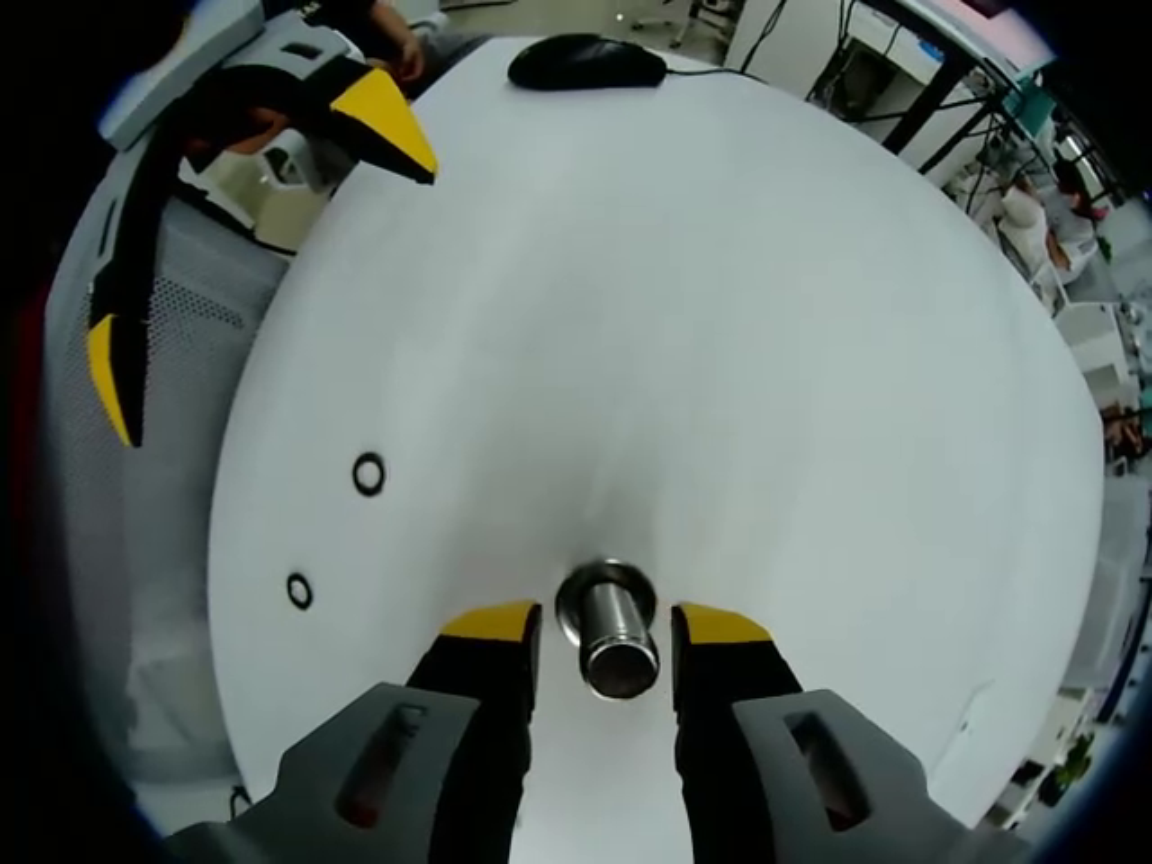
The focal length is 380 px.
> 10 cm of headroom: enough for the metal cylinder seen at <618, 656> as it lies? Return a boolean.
True
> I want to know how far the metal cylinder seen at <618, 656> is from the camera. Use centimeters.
Around 7.6 cm.
